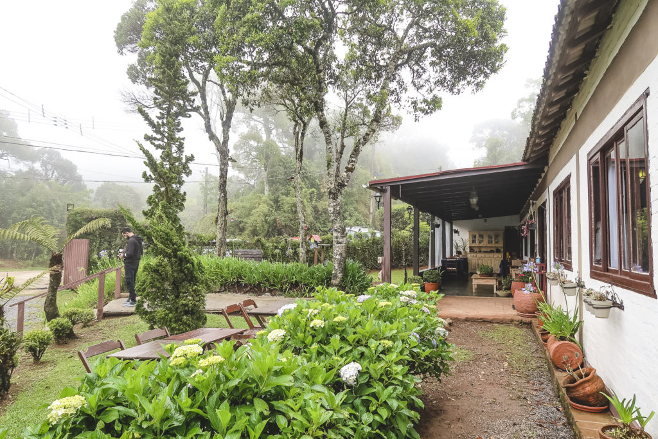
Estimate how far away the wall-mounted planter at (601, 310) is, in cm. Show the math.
Endpoints: (591, 304), (612, 304)
True size ~ 15.9 cm
Size in pixels = 612 - 591 = 21 px
Focal length ~ 370 px
Distance from the camera = focal length * true size / size in pixels = 370 * 15.9 / 21 = 280.1 cm
